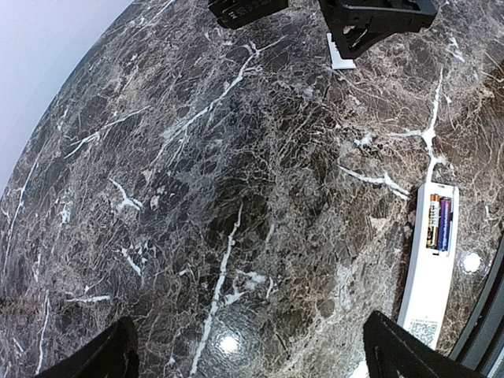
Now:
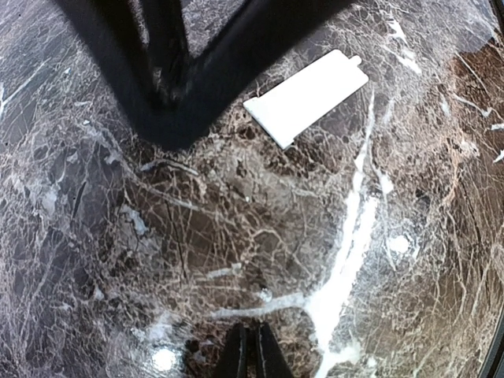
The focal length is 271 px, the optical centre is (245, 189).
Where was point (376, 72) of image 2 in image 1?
[443, 60]
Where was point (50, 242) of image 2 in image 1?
[310, 107]
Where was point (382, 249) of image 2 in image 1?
[449, 121]
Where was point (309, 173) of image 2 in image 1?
[419, 92]
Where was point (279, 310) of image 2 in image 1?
[413, 135]
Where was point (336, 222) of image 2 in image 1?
[430, 109]
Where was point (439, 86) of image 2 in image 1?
[473, 67]
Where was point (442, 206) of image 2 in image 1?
[474, 112]
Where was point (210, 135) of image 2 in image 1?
[381, 75]
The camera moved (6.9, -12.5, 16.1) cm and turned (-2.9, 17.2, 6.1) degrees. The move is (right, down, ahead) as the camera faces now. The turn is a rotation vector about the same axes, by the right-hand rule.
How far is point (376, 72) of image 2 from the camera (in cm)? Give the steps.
Match in image 1: (443, 60)
Lens distortion: too large to triangulate
Depth by eye ~ 12.1 cm
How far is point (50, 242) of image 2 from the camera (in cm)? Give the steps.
Match in image 1: (310, 107)
Lens distortion: too large to triangulate
Depth by eye ~ 10.4 cm
